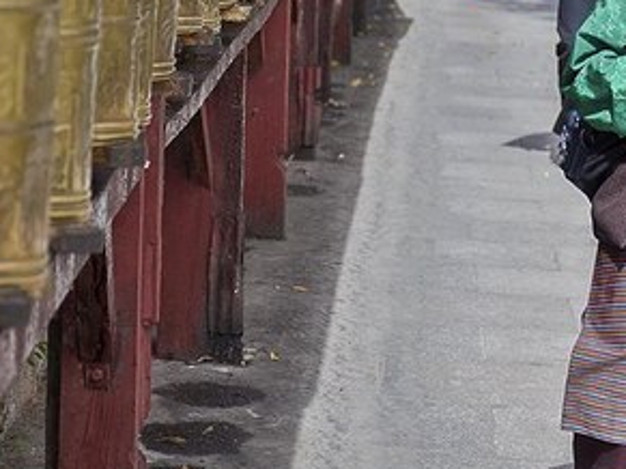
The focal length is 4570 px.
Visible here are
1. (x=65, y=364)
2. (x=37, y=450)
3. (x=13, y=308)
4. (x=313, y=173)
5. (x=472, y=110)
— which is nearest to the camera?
(x=13, y=308)

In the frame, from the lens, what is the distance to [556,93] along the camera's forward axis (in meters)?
25.9

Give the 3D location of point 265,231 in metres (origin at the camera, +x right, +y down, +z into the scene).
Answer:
(-0.17, -0.01, 16.82)

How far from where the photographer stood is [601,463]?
9538mm

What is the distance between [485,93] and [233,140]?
12572 millimetres

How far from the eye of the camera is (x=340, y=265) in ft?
52.7

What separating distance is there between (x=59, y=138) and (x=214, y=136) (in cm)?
784

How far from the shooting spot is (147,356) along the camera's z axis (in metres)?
9.10

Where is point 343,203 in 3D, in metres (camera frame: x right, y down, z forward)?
(0.12, -0.13, 18.50)

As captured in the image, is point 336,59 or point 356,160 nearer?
point 356,160

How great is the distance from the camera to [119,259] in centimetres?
873

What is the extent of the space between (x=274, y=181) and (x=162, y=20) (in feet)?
29.8

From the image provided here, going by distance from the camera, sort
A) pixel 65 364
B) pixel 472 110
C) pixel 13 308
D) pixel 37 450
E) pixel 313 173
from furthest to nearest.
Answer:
1. pixel 472 110
2. pixel 313 173
3. pixel 37 450
4. pixel 65 364
5. pixel 13 308

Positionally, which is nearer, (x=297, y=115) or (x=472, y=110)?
(x=297, y=115)

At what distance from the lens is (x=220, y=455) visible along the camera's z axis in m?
11.5

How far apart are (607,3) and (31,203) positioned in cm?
449

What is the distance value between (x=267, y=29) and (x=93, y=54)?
34.8 ft

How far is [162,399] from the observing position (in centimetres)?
1253

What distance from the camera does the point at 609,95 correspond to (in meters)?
9.07

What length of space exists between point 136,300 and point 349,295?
635 centimetres

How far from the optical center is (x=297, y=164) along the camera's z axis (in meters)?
20.5

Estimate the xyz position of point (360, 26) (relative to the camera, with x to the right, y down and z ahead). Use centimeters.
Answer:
(33, -143, 3158)

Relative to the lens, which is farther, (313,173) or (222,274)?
(313,173)
